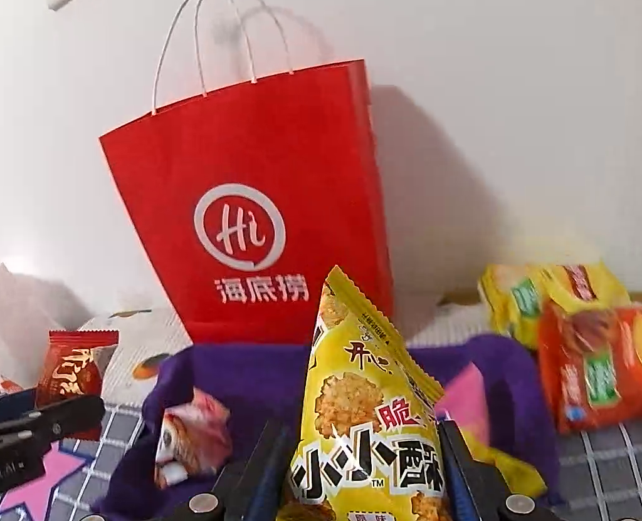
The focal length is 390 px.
I'd like the distance from the camera to the yellow-green bag seen at 543,291. (Unit: cm) Reply in plain English.
Answer: 32.9 centimeters.
Compute the depth of the small panda-face packet seen at 192,438 in camera coordinates. (Unit: cm) Reply in plain English.
Answer: It's about 27.2 centimeters away.
Which one is farther, camera-wise: the orange chip bag seen at 624,366 or the spot at pixel 311,507? Reply in plain English.
Answer: My answer is the orange chip bag seen at 624,366.
How far does the camera sit from the yellow snack bag seen at 364,438, in cm? Reply in plain English.
Answer: Its depth is about 7.9 centimeters.
distance from camera to the spot at pixel 237,339, in cm? Reply in plain English.
Answer: Close to 40.0 centimeters.
Tell me how far into the scene the spot at pixel 37,374 sits, measured from the camera. (Unit: cm) Reply in plain English.
Answer: About 49.5 centimeters.
Camera-to-spot at pixel 620,321 range, in cm? Reply in plain English.
Answer: Somewhere near 25.4 centimeters.
